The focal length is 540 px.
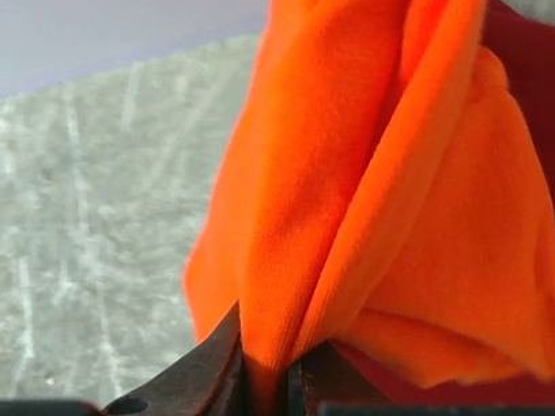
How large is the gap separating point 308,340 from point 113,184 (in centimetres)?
41.3

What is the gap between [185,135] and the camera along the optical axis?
0.442 meters

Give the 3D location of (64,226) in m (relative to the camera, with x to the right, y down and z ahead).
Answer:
(-0.202, 0.018, 0.513)

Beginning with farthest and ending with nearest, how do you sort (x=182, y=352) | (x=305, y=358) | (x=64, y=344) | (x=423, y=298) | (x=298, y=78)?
(x=64, y=344)
(x=182, y=352)
(x=423, y=298)
(x=298, y=78)
(x=305, y=358)

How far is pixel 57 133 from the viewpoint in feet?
1.721

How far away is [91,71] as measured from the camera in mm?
501

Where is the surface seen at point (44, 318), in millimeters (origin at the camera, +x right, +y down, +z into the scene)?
(-228, 109, 522)

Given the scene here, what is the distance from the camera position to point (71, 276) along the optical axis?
50.5 centimetres

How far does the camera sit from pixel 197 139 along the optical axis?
435 millimetres

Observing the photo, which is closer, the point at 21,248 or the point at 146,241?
the point at 146,241

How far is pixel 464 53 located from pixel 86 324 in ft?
1.492

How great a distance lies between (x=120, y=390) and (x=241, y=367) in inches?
16.42

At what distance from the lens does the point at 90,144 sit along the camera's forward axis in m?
0.500

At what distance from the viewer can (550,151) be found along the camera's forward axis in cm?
23.5

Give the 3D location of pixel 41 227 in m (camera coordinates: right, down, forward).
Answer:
(-0.232, 0.020, 0.531)

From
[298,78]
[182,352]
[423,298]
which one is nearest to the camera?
[298,78]

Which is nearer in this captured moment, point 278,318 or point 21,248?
point 278,318

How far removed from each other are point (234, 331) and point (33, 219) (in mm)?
487

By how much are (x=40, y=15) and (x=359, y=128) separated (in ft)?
1.154

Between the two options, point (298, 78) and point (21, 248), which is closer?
point (298, 78)

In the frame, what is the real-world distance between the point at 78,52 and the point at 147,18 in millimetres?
98

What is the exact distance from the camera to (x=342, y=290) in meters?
0.107

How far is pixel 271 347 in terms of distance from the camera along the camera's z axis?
10.1 centimetres
